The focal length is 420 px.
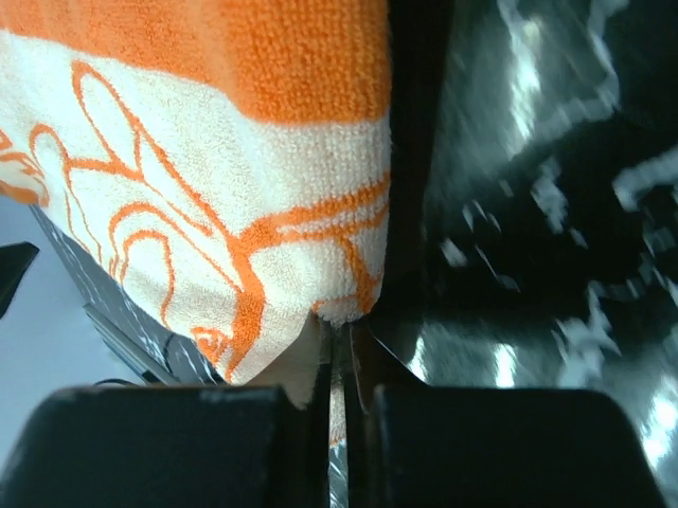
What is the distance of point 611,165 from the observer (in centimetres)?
7.5

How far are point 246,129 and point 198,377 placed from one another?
318 millimetres

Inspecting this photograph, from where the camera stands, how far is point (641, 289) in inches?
3.22

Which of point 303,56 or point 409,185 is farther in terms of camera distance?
point 409,185

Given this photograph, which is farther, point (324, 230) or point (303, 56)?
point (324, 230)

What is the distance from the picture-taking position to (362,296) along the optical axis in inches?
4.74

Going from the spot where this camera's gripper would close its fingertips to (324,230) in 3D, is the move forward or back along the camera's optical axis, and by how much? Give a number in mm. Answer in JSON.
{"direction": "back", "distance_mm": 43}

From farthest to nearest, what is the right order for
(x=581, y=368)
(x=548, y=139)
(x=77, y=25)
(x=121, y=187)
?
1. (x=121, y=187)
2. (x=77, y=25)
3. (x=581, y=368)
4. (x=548, y=139)

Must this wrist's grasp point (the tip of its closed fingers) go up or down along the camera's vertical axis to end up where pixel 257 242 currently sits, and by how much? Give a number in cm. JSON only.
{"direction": "up", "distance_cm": 2.4}

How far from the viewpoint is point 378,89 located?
86 mm

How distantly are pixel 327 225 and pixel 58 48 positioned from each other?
0.449ft

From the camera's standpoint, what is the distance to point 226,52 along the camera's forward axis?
0.09m

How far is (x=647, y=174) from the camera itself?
7.2cm

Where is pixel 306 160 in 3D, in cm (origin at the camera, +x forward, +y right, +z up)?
(9.6, -0.8, 2.3)

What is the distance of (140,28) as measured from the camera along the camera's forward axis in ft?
0.39

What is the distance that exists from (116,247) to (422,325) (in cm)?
17.1

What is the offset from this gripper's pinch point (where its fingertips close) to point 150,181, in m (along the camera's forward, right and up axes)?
(0.015, -0.075, 0.050)

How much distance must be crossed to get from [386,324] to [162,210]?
4.00 inches

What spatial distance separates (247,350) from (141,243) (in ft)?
0.26

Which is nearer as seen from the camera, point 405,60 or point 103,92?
point 405,60

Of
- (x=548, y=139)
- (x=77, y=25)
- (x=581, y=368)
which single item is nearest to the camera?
(x=548, y=139)

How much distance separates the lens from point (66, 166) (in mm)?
213

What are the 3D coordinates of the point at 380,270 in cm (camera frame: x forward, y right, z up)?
(12.1, 1.1, -0.3)

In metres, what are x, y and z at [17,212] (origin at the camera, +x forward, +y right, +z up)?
(0.542, -0.431, 0.061)

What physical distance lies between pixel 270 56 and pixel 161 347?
39.1 centimetres

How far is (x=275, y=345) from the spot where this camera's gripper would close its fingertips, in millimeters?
28

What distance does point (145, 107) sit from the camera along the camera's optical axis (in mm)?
139
